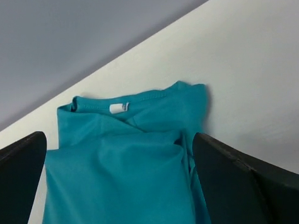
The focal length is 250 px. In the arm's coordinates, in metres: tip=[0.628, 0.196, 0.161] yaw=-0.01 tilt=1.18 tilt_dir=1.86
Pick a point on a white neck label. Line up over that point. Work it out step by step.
White neck label: pixel (118, 108)
Where the gripper would land: (197, 143)
Error right in the picture ≈ -0.093 m
Error up in the picture ≈ 0.046 m
Picture right, in the arm's axes = (cos(yaw), sin(yaw)) = (cos(-0.01), sin(-0.01)) = (1.000, -0.010)
Picture up, in the arm's axes = (-sin(yaw), cos(yaw)) = (0.010, 1.000)
Move = error right × picture right + error up × picture up = -0.093 × (1.000, -0.010) + 0.046 × (0.010, 1.000) = (-0.093, 0.047) m
Goal = tip + move = (0.628, 0.196) + (-0.093, 0.047) = (0.535, 0.243) m
Length of the move = √((-0.093)² + 0.047²) = 0.104 m
Already lined up (within 0.02 m)? 0.104 ≥ 0.02, so no
